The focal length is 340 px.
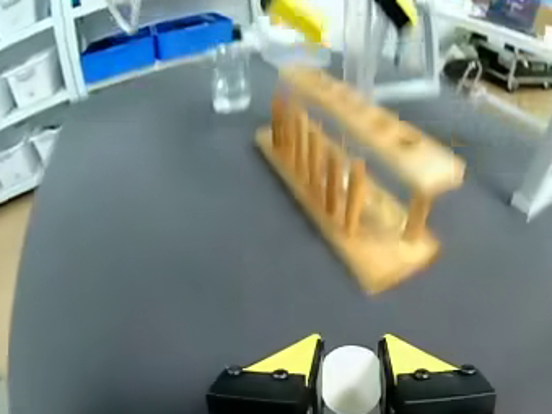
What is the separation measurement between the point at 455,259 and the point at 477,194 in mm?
100

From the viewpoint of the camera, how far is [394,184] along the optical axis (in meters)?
0.325

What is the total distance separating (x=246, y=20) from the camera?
7.247 feet

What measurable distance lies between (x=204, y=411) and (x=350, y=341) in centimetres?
10.5

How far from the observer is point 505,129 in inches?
16.07

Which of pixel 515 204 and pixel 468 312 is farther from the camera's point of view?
pixel 515 204

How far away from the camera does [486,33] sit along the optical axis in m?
1.504

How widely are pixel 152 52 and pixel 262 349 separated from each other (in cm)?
177.1

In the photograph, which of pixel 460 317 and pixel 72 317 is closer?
pixel 460 317

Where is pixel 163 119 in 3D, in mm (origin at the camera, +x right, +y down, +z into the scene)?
(-177, -131, 498)

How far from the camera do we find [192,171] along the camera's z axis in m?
0.376

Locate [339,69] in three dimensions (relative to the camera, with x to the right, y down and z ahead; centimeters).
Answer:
(11.3, -26.6, 61.8)

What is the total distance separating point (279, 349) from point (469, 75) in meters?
1.736

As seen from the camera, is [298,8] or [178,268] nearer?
[298,8]

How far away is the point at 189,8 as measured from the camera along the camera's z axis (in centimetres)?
202.6

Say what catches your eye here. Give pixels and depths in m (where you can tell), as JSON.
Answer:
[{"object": "beaker", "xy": [232, 80]}, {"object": "white stopper", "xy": [350, 387]}, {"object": "table", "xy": [119, 274], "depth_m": 0.269}]

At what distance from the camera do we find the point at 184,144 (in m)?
0.427

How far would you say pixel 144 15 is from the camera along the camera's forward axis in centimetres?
193.7
